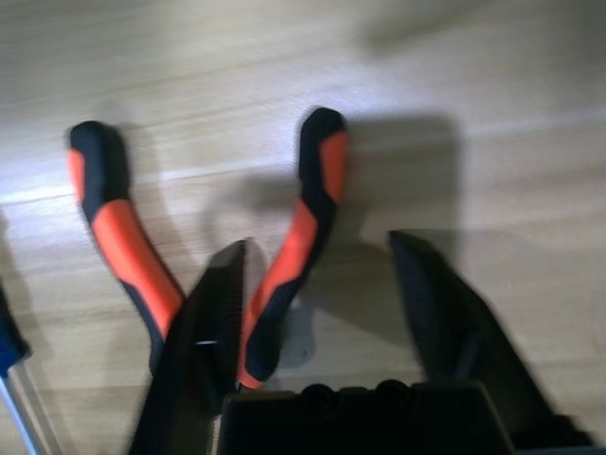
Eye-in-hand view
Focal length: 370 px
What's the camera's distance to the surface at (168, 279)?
The surface at (168, 279) sits about 143 mm away.
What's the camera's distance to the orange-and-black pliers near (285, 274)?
The orange-and-black pliers near (285, 274) sits about 135 mm away.
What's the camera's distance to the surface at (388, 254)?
The surface at (388, 254) sits about 140 mm away.
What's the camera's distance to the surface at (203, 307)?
The surface at (203, 307) sits about 92 mm away.
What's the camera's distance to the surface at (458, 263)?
The surface at (458, 263) sits about 135 mm away.
